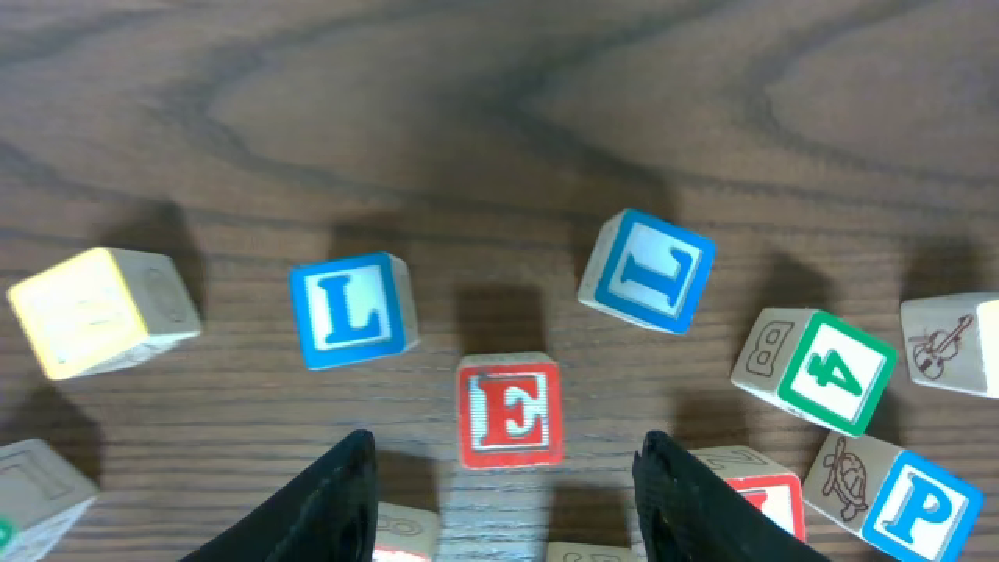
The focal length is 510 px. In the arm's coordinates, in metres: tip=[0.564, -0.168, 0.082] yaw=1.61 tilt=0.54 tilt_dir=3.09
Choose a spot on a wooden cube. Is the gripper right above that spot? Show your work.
Wooden cube: at (47, 492)
Where the gripper would land: (489, 411)
Gap right in the picture: about -0.137 m
Gap up in the picture: about -0.029 m
Picture right, in the arm's axes = (cos(yaw), sin(yaw)) = (cos(1.61), sin(1.61)) = (-0.039, 0.999)
Picture up, in the arm's axes = (-sin(yaw), cos(yaw)) = (-0.999, -0.039)
Move = gap right * picture right + gap up * picture up = -0.137 * (-0.039, 0.999) + (-0.029) * (-0.999, -0.039) = (0.034, -0.136) m
New position = tip + move = (0.564, -0.168) + (0.034, -0.136) = (0.598, -0.304) m
Length of the move = sqrt(0.034^2 + (-0.136)^2) = 0.140 m
Lined up (within 0.02 m)? 0.140 >= 0.02, so no
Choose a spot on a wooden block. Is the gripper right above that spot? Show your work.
Wooden block: at (814, 366)
Where the gripper would land: (489, 411)
Gap right in the picture: about 0.098 m
Gap up in the picture: about 0.013 m
Picture right, in the arm's axes = (cos(yaw), sin(yaw)) = (cos(1.61), sin(1.61)) = (-0.039, 0.999)
Picture up, in the arm's axes = (-sin(yaw), cos(yaw)) = (-0.999, -0.039)
Move = gap right * picture right + gap up * picture up = 0.098 * (-0.039, 0.999) + 0.013 * (-0.999, -0.039) = (-0.017, 0.097) m
New position = tip + move = (0.564, -0.168) + (-0.017, 0.097) = (0.547, -0.071) m
Length of the move = sqrt((-0.017)^2 + 0.097^2) = 0.098 m
Lined up (within 0.02 m)? 0.098 >= 0.02, so no
